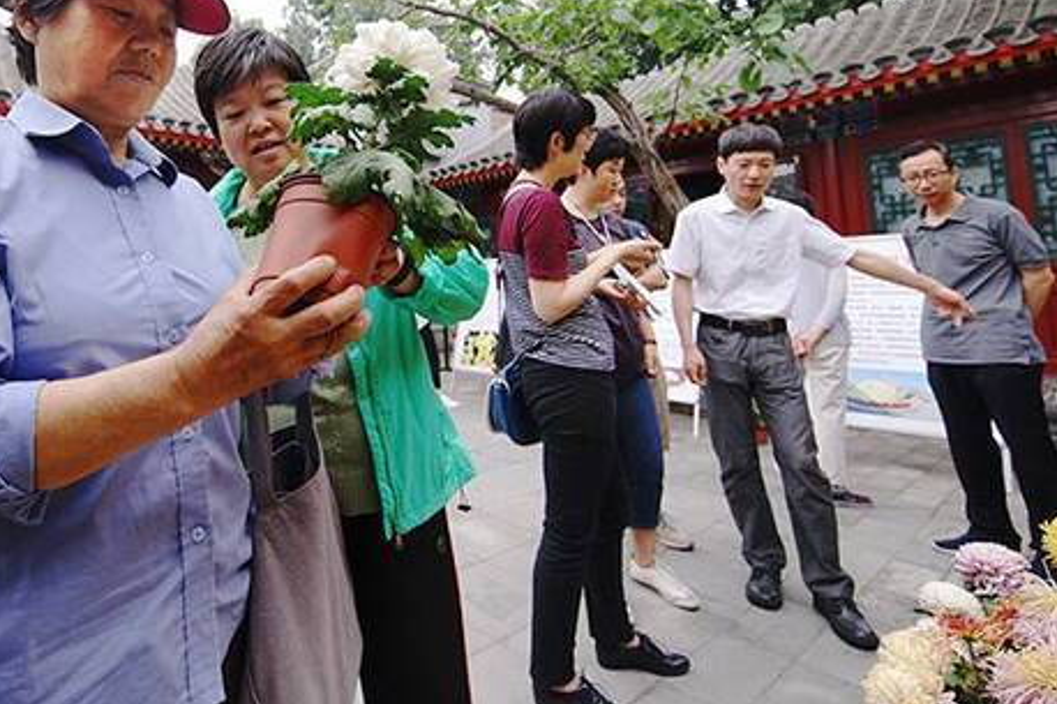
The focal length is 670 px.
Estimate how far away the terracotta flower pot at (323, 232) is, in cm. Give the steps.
Endpoints: (328, 195), (293, 305)
Actual size ≈ 12.6 cm
Apparent size = sqrt((328 - 293)^2 + (305 - 195)^2) = 115 px
Distance = focal length * actual size / apparent size = 670 * 12.6 / 115 = 73.4 cm
